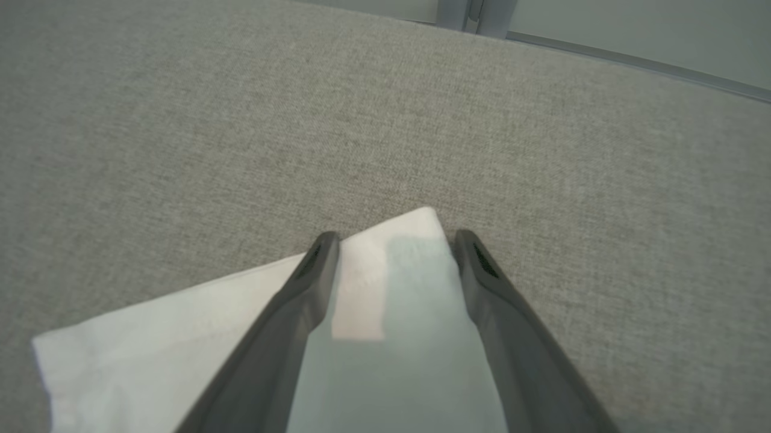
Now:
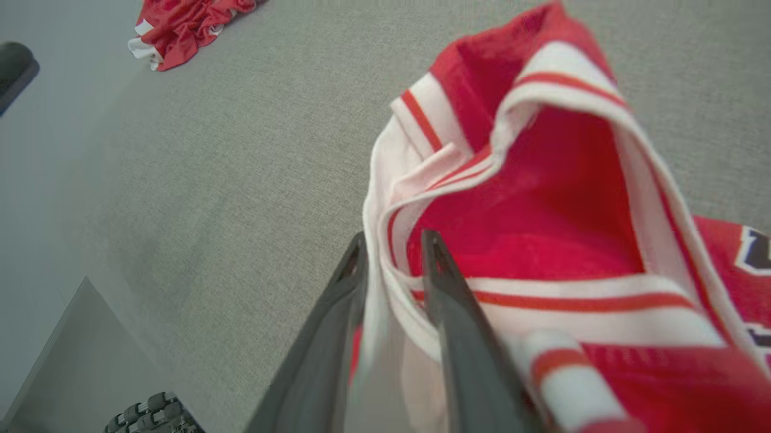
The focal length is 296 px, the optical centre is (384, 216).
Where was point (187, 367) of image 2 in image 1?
out of view
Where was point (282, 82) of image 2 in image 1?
out of view
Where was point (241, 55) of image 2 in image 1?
out of view
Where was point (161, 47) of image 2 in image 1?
out of view
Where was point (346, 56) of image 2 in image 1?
out of view
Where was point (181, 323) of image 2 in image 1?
out of view
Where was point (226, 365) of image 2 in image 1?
out of view
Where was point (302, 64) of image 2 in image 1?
out of view
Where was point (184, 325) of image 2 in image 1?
out of view
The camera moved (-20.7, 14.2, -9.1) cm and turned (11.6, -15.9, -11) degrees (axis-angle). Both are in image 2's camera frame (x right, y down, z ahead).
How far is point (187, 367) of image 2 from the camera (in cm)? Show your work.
Same point in image 1: out of view, so can't triangulate
Estimated depth ≈ 19.9 cm
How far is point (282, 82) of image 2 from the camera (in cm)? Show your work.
Same point in image 1: out of view, so can't triangulate
Estimated depth ≈ 28.3 cm
